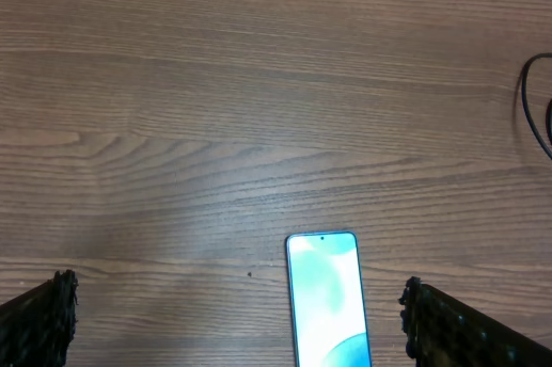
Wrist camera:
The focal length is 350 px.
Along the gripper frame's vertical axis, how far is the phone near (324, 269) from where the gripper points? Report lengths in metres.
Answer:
down by 0.166 meters
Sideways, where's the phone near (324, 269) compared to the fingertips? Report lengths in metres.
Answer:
right by 0.081 meters
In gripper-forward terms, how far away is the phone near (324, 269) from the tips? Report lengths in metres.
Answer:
around 0.202 meters
